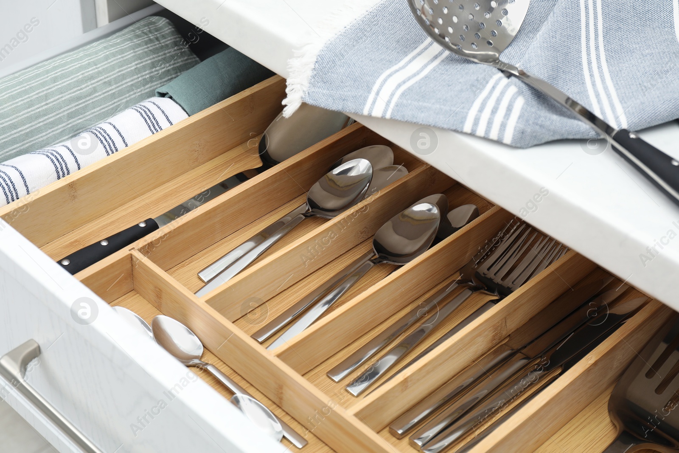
<question>From this vantage point, how far off is the stainless steel spoon at pixel <365, 153> (mm)? A rough figure will do. Answer in a sentence.</question>
<answer>The camera is separated from the stainless steel spoon at pixel <365, 153> by 772 mm.</answer>
<question>Compute the depth difference, the stainless steel fork at pixel <477, 278> minus pixel <481, 119>. [mm] A rough figure will do. Answer in a sentence.</question>
<answer>Compared with pixel <481, 119>, the stainless steel fork at pixel <477, 278> is farther from the lens by 117 mm.</answer>
<question>Tell me: pixel <489, 268> or pixel <667, 212>, which is nearer the camera? Answer in a sentence.</question>
<answer>Of pixel <489, 268> and pixel <667, 212>, the lower depth value goes to pixel <667, 212>.</answer>
<question>What's the depth to the folded kitchen towel at pixel <214, 80> (mm)? A rough figure will do. Answer in a sentence.</question>
<answer>The depth of the folded kitchen towel at pixel <214, 80> is 789 mm.</answer>
<question>Is pixel <49, 239> more distant from the camera than 300 mm? Answer yes or no.</question>
<answer>yes</answer>
<question>How far is the folded kitchen towel at pixel <214, 80> away from the stainless steel fork at pixel <477, 278> (mm)? A rough figure will do. Answer in a sentence.</question>
<answer>The segment joining the folded kitchen towel at pixel <214, 80> and the stainless steel fork at pixel <477, 278> has a length of 277 mm.</answer>
